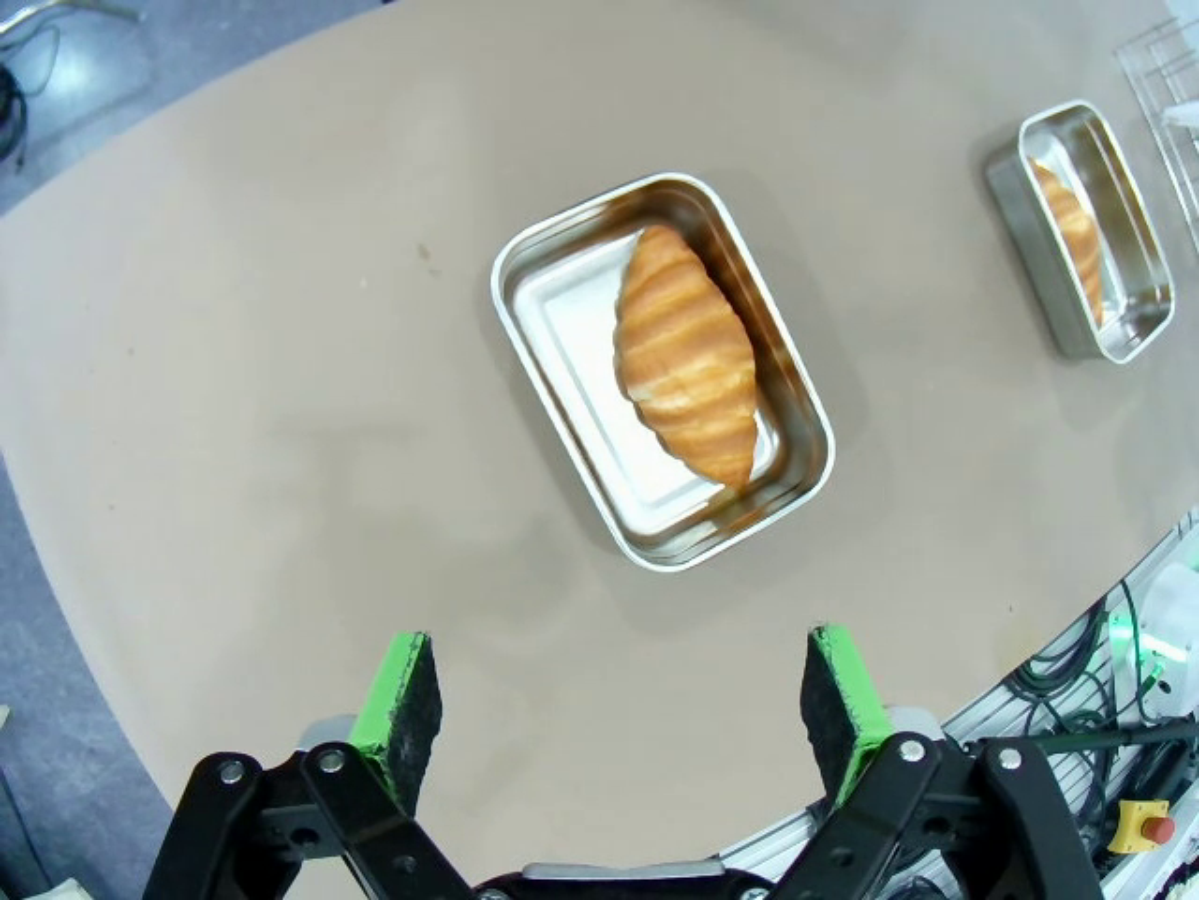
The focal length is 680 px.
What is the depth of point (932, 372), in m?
0.406
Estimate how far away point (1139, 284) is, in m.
0.411
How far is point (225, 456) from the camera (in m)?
0.349
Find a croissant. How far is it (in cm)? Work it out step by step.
Pixel: (684, 351)
Endpoints: (627, 266), (750, 466)
Apparent size = sqrt((750 - 627)**2 + (466 - 266)**2) = 235 px
Real size ~ 12.6 cm
Distance = focal length * real size / apparent size = 680 * 12.6 / 235 = 36.5 cm
